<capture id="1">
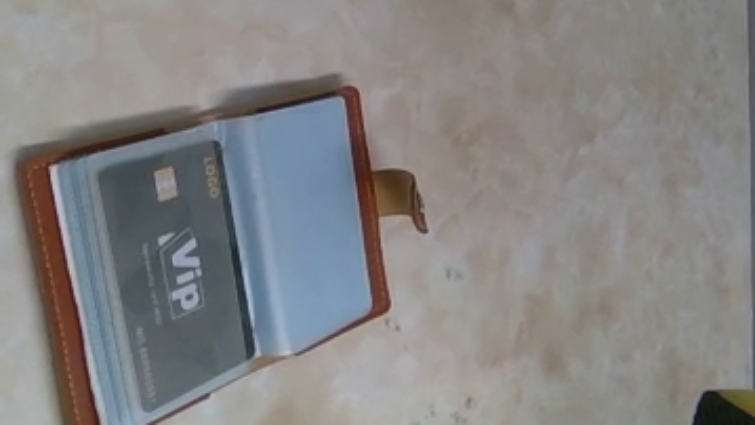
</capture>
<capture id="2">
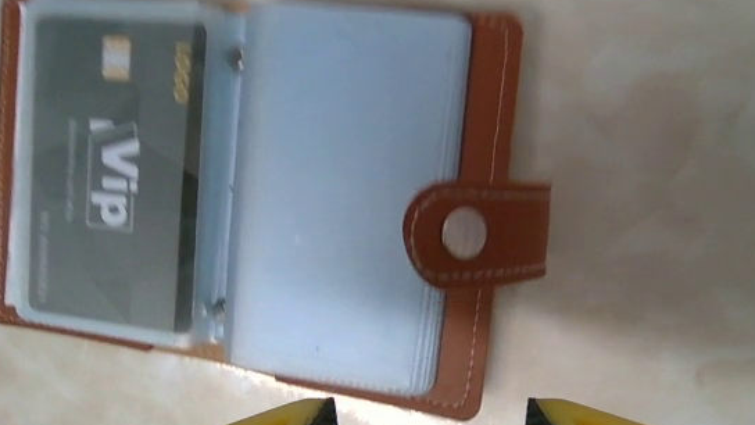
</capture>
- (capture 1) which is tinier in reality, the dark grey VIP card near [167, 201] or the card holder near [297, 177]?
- the dark grey VIP card
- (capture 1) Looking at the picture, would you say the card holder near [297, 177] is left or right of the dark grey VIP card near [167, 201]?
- right
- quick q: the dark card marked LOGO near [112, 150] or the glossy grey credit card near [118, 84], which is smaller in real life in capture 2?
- the dark card marked LOGO
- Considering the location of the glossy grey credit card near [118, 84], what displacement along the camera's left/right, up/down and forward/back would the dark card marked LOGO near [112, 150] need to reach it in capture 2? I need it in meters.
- right: 0.003 m, up: 0.018 m and back: 0.002 m
